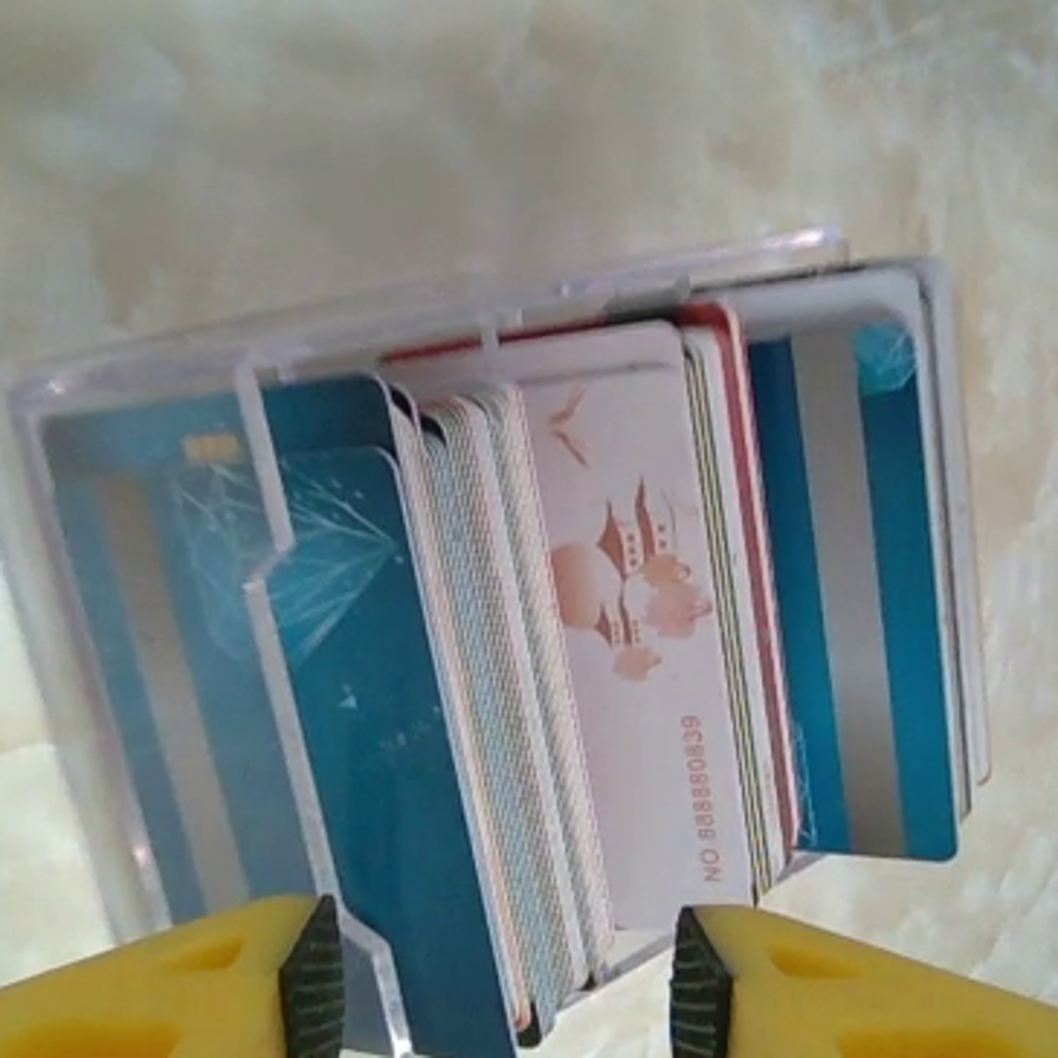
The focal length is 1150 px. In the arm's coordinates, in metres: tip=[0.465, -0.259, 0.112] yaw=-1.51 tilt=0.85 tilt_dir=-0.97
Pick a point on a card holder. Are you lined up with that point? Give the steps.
Card holder: at (201, 807)
Spot straight below the gripper: (38, 746)
Gap right in the picture ≈ 0.014 m
Gap up in the picture ≈ -0.007 m
Picture right, in the arm's axes = (cos(yaw), sin(yaw)) = (cos(-1.51), sin(-1.51)) = (0.061, -0.998)
Picture up, in the arm's axes = (-sin(yaw), cos(yaw)) = (0.998, 0.061)
Move = gap right × picture right + gap up × picture up = 0.014 × (0.061, -0.998) + (-0.007) × (0.998, 0.061) = (-0.006, -0.014) m
Target = tip + move = (0.465, -0.259) + (-0.006, -0.014) = (0.459, -0.273) m
Distance to move = √((-0.006)² + (-0.014)²) = 0.015 m
Lined up (within 0.02 m)? 0.015 < 0.02, so yes
